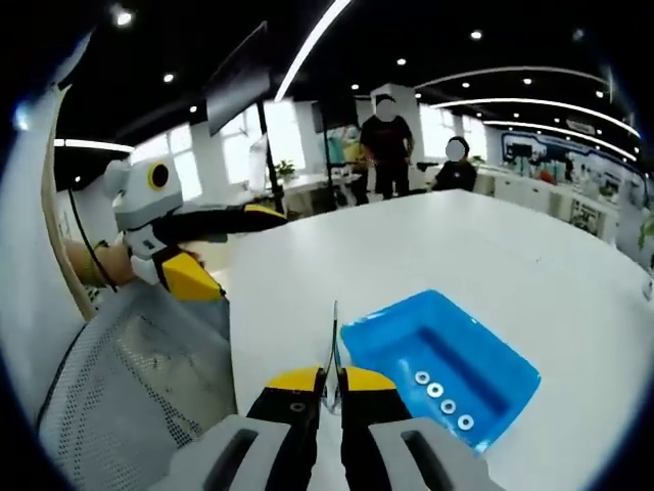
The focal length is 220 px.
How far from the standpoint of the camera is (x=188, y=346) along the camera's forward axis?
8.15 inches

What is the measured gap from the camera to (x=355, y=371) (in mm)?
96

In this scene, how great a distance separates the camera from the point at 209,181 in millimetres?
3354

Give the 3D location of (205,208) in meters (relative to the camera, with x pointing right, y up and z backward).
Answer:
(-0.139, 0.059, -0.207)

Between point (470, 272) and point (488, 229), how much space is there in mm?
275

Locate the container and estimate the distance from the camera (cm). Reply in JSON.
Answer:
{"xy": [389, 327], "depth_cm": 22.1}

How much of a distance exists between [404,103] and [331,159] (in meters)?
2.412

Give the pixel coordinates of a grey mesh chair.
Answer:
(133, 377)

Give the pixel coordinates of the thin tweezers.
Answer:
[334, 343]

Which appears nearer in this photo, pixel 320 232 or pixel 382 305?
pixel 382 305

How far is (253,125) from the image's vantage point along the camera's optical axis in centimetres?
324.4

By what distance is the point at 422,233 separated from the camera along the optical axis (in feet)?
1.702

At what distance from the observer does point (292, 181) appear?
2.517 m

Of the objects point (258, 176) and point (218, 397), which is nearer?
point (218, 397)

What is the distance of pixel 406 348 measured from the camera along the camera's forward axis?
0.220 metres

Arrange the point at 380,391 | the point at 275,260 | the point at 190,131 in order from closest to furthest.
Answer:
the point at 380,391
the point at 275,260
the point at 190,131

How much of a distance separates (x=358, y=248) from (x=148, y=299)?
421 mm

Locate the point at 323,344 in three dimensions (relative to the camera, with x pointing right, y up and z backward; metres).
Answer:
(-0.008, -0.103, -0.254)

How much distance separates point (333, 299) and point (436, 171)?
3.076 meters

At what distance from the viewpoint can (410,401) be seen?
6.36 inches
